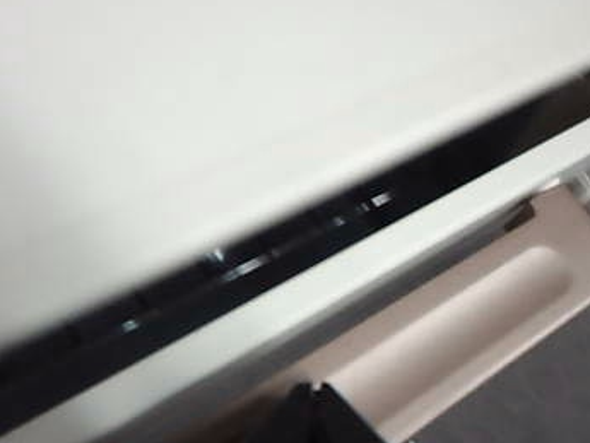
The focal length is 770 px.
The door at pixel (556, 158) is at a depth of 17.4 centimetres.
The handle at pixel (488, 313) and the door at pixel (556, 158) sit about 4.2 centimetres from each other.
In this image, the depth of the handle at pixel (488, 313) is roughly 15.6 centimetres.
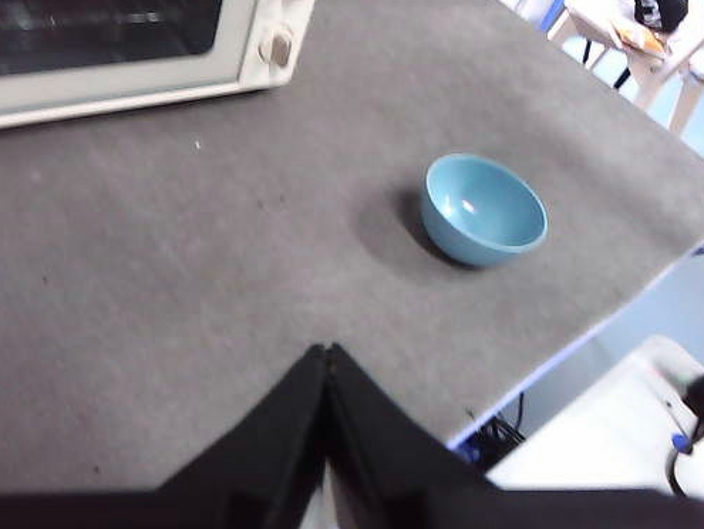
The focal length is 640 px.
The blue bowl at pixel (484, 208) is at a depth of 65.1 centimetres.
The blue bowl at pixel (484, 208) and the spot at pixel (312, 242) sit about 19.0 centimetres from each other.
In this image, the depth of the spot at pixel (474, 184) is roughly 64.8 centimetres.
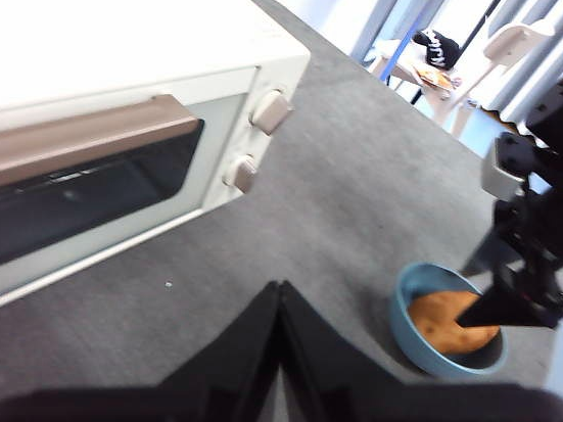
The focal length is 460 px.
The spot at pixel (94, 295) is at a depth of 39.4 centimetres.
The spot at pixel (290, 310) and the chair at pixel (501, 49) sit about 180.6 centimetres from each other.
In this image, the depth of the chair at pixel (501, 49) is roughly 163.3 centimetres.
